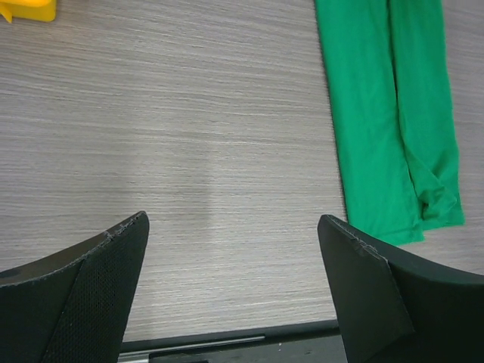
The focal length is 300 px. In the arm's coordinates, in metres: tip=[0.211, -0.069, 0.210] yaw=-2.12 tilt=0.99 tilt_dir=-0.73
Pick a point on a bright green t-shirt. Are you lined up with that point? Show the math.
Bright green t-shirt: pixel (386, 113)
Spot straight below the gripper: (191, 214)
Error right in the picture ≈ 0.272 m
Error up in the picture ≈ 0.140 m
Picture right, in the arm's axes = (cos(yaw), sin(yaw)) = (cos(-2.12), sin(-2.12)) = (-0.522, -0.853)
Picture up, in the arm's axes = (-sin(yaw), cos(yaw)) = (0.853, -0.522)
Move = error right * picture right + error up * picture up = 0.272 * (-0.522, -0.853) + 0.140 * (0.853, -0.522) = (-0.023, -0.305) m
Goal = tip + move = (0.211, -0.069) + (-0.023, -0.305) = (0.188, -0.374) m
Distance to move = sqrt((-0.023)^2 + (-0.305)^2) = 0.306 m
Lined up (within 0.02 m)? 0.306 >= 0.02, so no
